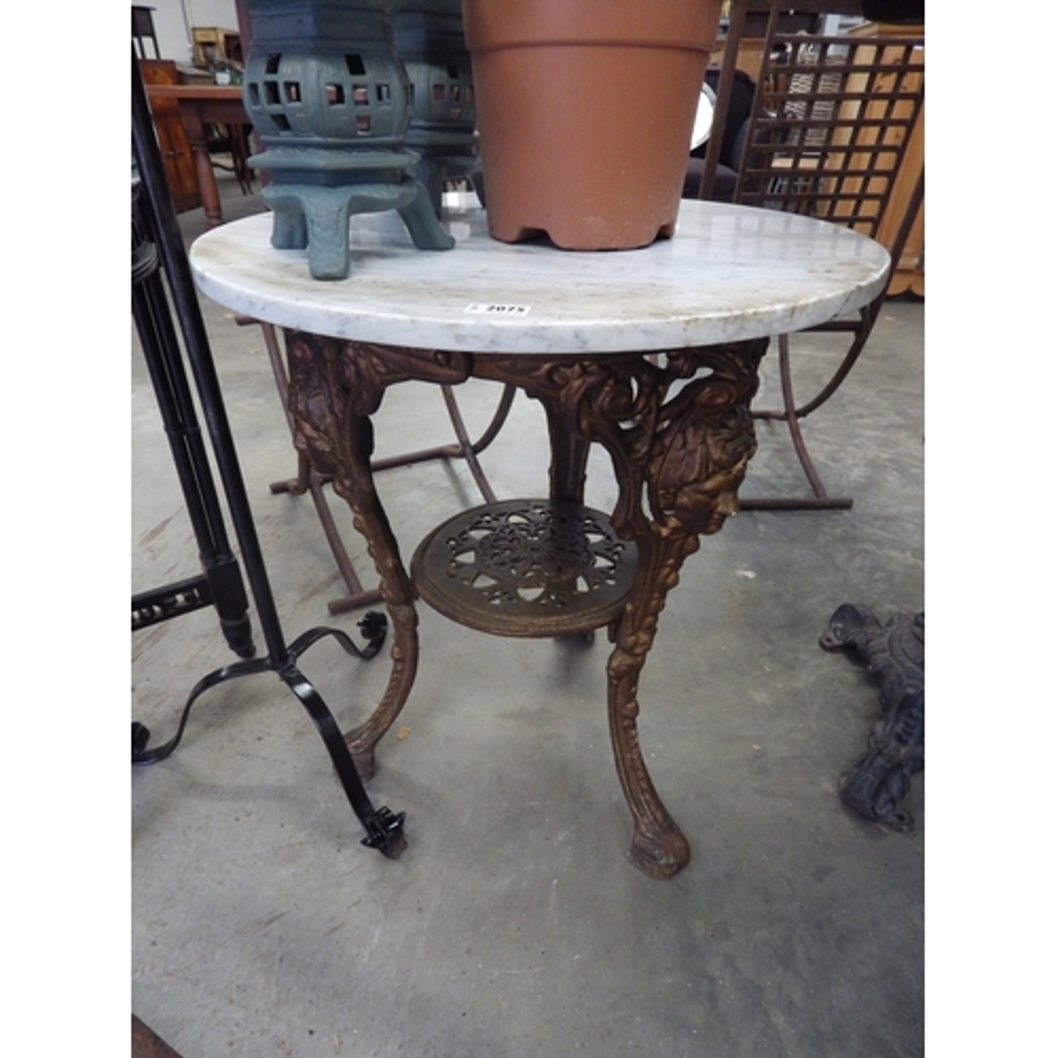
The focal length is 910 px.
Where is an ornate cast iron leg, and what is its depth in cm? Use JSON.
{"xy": [650, 508], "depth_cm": 88.8}
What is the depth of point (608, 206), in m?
0.872
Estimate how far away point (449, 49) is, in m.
0.988
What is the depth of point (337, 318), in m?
0.730
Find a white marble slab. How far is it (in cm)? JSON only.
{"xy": [553, 284], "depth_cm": 79.2}
